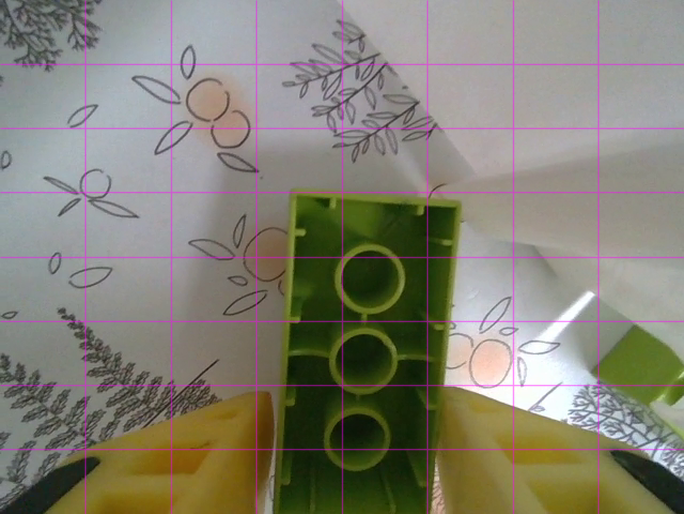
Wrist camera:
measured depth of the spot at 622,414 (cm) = 10.9
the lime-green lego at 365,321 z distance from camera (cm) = 8.3
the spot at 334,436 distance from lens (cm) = 8.7
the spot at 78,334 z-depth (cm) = 9.6
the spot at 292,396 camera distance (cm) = 8.1
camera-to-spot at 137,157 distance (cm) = 9.3
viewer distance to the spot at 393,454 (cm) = 9.2
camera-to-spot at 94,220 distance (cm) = 9.4
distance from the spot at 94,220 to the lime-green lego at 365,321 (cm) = 6.6
